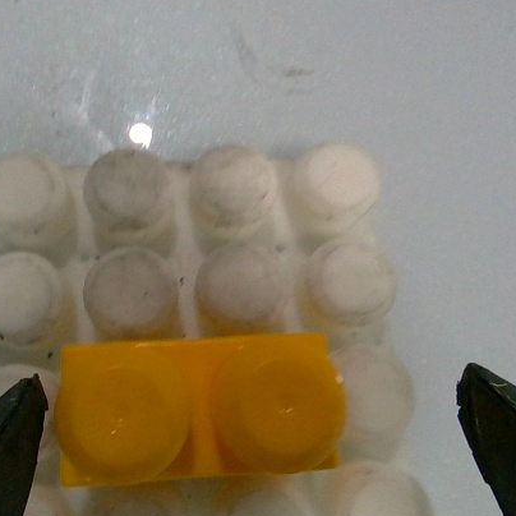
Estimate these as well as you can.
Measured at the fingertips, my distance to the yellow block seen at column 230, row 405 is 0.8 centimetres.
